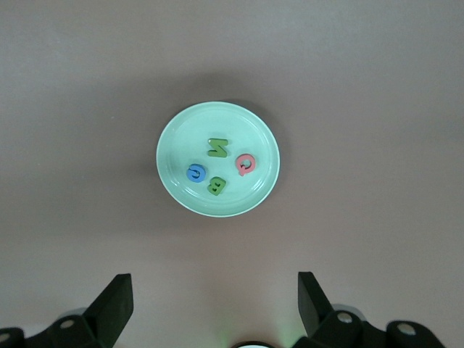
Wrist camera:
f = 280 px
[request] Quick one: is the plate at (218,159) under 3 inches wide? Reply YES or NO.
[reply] NO.
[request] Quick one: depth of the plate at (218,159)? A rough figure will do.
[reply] 47 centimetres.
